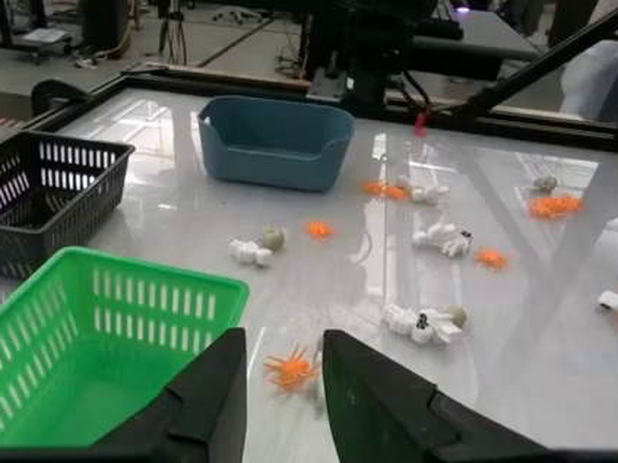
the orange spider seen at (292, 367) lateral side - Right
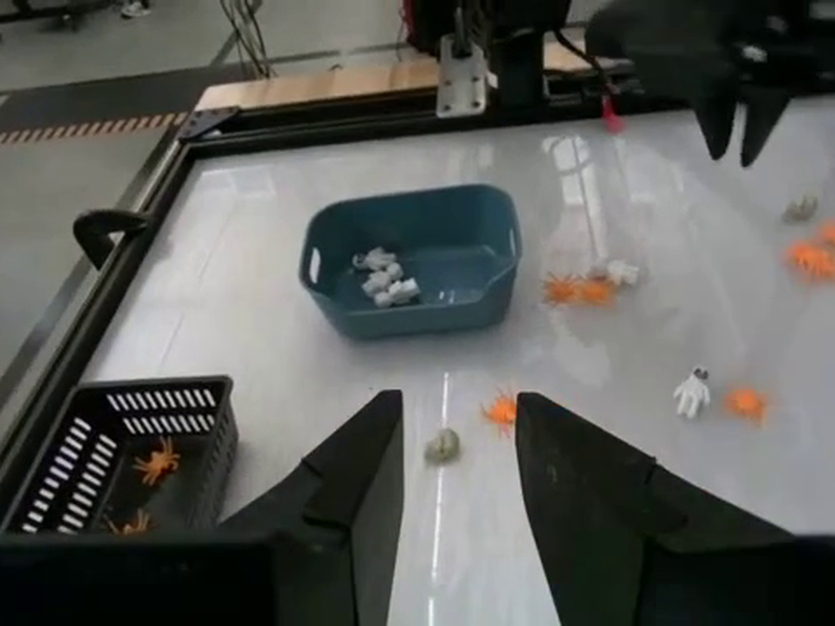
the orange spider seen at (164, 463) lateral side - Left
